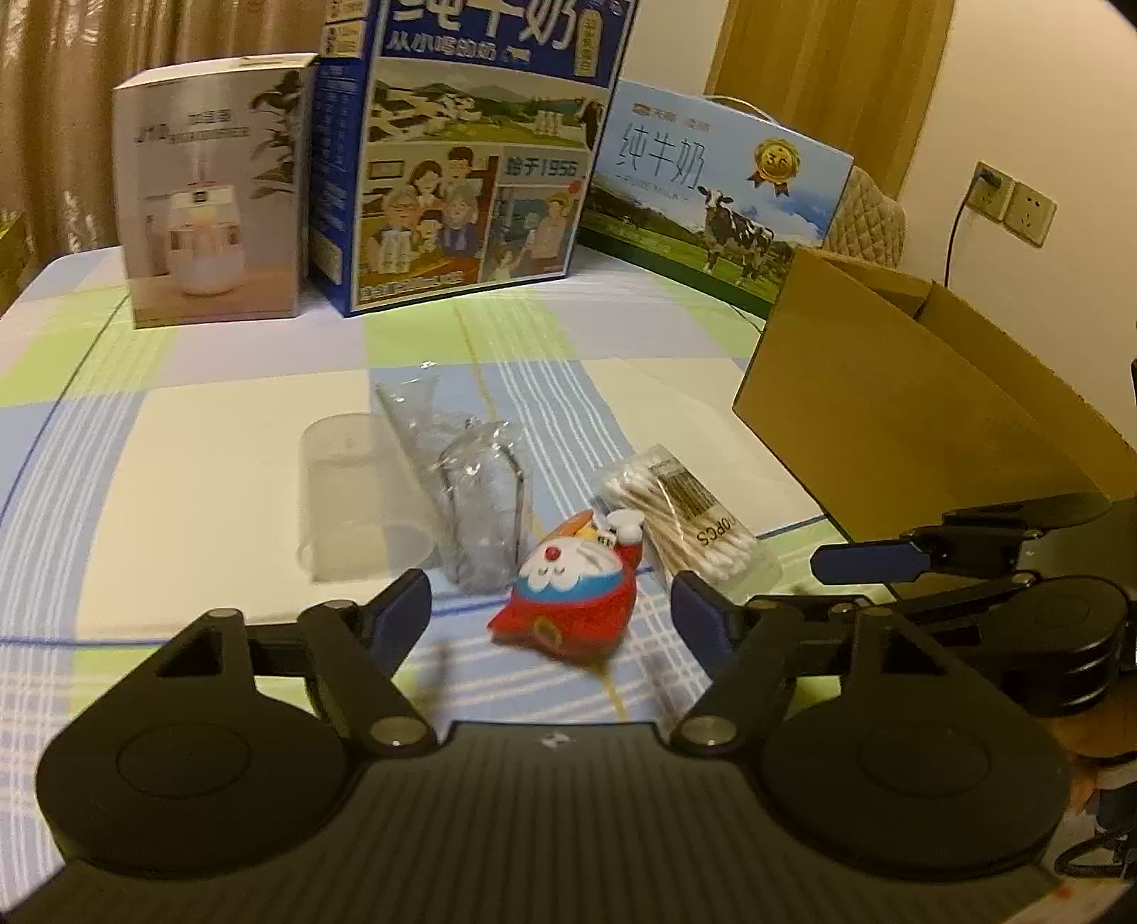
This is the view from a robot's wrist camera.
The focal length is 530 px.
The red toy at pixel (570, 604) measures 1.7in across.
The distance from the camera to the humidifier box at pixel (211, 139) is 9.4in.
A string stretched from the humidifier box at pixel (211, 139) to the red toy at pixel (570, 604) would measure 13.2in.
